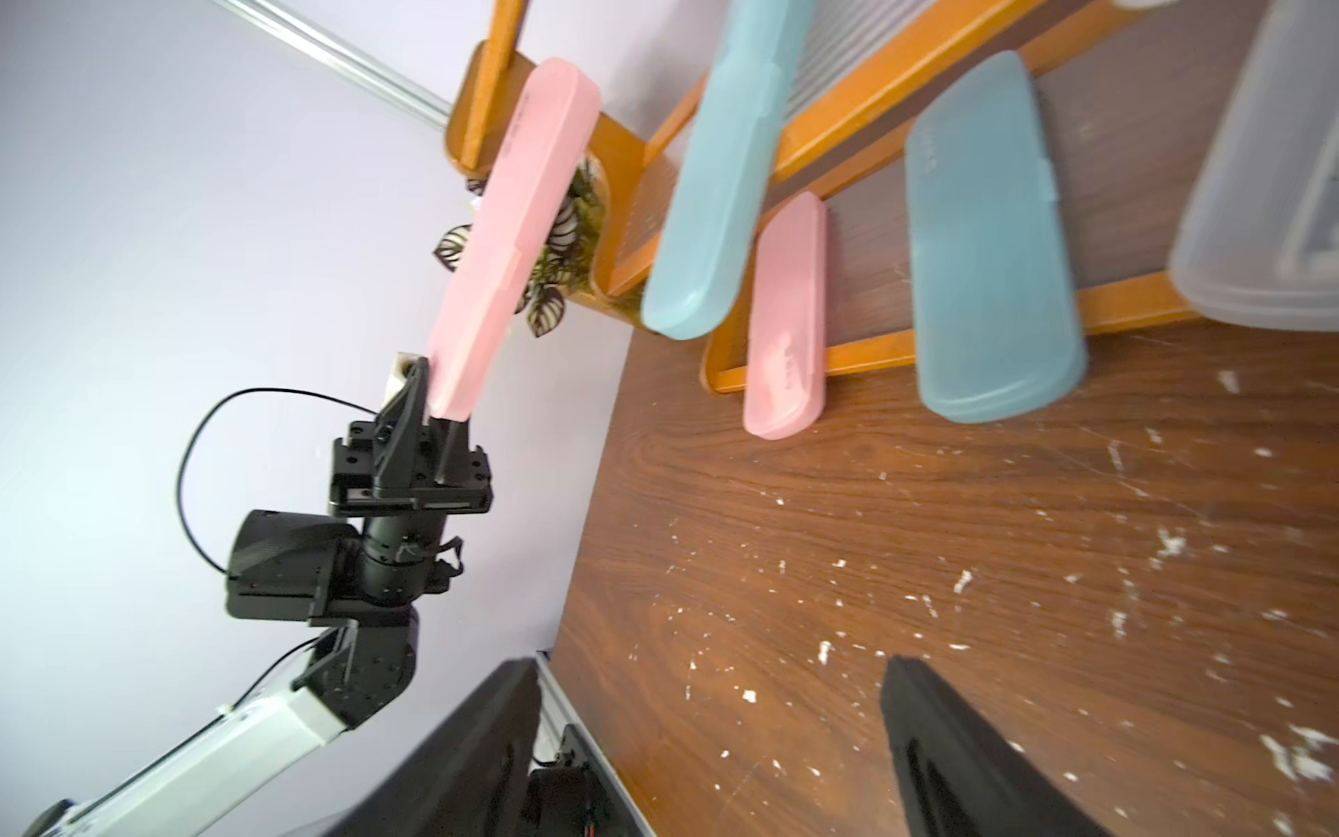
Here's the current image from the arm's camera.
From the image, the width of the teal pencil case at <1001, 356> is estimated at 3.1 inches.
The pink pencil case at <551, 129> appears at a camera distance of 10.5 inches.
A straight line from the teal pencil case at <1001, 356> to the pink pencil case at <551, 129> would be 10.5 inches long.
